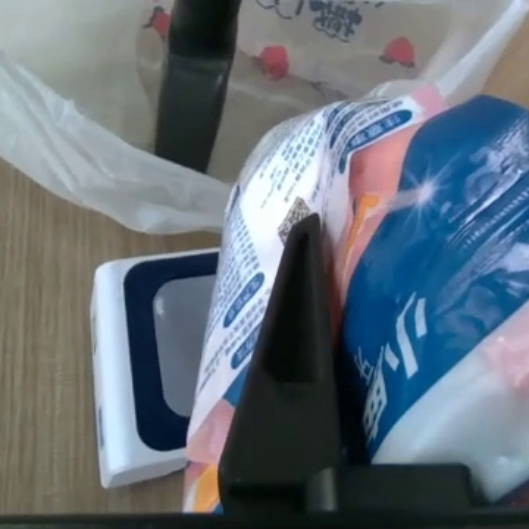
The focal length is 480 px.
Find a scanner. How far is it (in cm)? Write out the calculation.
Pixel: (159, 366)
Edge pixels: (131, 484), (156, 256)
Span in pixels = √((156 − 131)² + (484 − 256)²) = 229 px
Actual span ≈ 9.9 cm
Depth = focal length × actual span / span in pixels = 480 × 9.9 / 229 = 20.8 cm
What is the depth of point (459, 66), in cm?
29.9
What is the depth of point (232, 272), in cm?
14.1
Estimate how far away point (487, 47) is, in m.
0.295
